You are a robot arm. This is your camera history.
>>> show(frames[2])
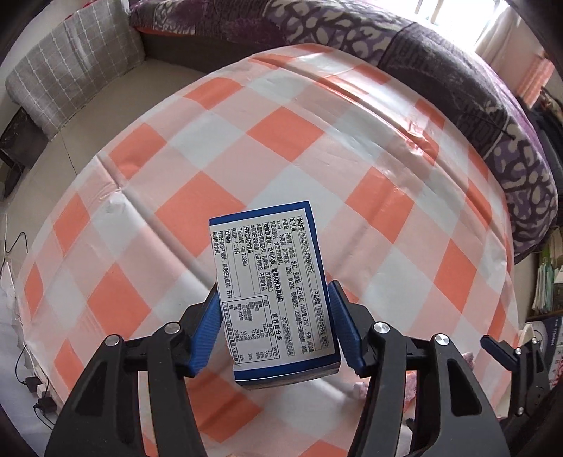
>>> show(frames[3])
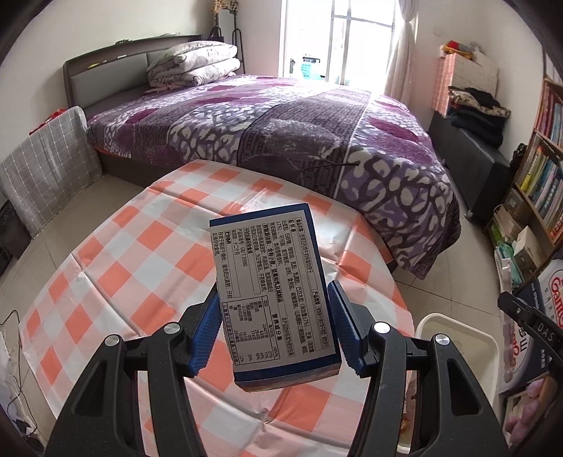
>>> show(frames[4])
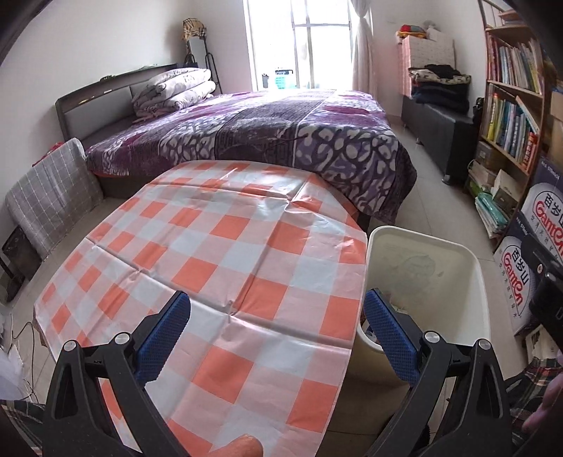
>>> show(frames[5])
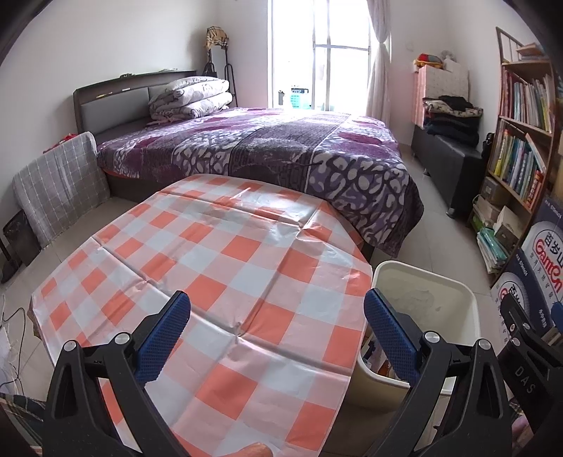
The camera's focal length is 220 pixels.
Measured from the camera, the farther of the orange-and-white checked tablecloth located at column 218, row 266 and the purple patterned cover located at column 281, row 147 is the purple patterned cover.
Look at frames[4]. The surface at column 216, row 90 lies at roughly 235.1 centimeters from the camera.
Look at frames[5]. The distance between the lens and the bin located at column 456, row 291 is 29.9 centimeters.
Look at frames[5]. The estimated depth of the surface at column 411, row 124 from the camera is 186.2 centimeters.
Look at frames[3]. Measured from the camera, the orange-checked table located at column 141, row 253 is 32.3 centimeters away.
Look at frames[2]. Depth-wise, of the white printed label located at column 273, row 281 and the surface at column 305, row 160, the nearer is the white printed label located at column 273, row 281.
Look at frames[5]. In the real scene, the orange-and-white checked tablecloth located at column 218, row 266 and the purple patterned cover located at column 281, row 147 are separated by 42.3 centimeters, point to point.
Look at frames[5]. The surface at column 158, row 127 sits 138.7 centimeters from the camera.
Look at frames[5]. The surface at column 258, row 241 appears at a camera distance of 40.2 centimeters.
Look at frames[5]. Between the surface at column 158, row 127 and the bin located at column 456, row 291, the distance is 193.6 centimeters.
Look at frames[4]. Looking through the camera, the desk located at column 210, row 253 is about 33.6 centimeters away.
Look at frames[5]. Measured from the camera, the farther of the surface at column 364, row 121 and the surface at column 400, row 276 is the surface at column 364, row 121.
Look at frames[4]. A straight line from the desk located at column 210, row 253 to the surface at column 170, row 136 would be 62.3 centimeters long.
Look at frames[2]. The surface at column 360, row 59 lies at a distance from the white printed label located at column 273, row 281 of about 41.4 centimeters.
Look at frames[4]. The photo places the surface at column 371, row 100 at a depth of 102.2 centimeters.
